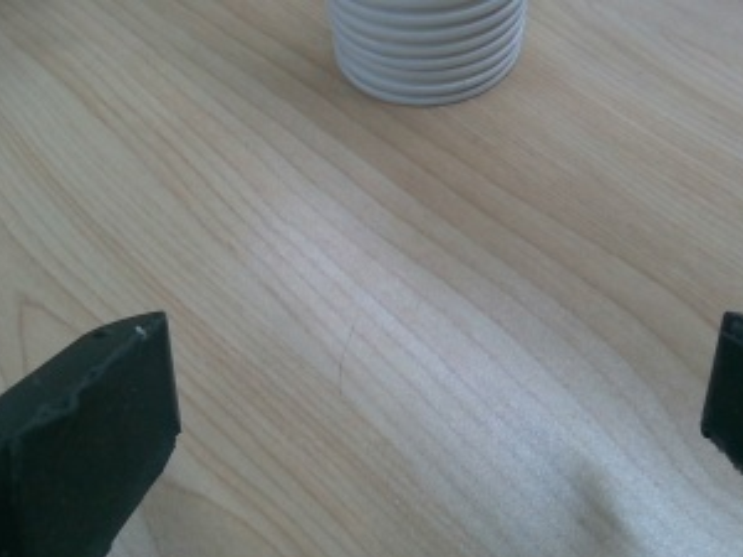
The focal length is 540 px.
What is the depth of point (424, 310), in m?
0.152
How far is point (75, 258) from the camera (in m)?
0.171
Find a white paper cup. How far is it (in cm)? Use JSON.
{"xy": [424, 53], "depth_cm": 17.5}
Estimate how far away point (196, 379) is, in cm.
14.6
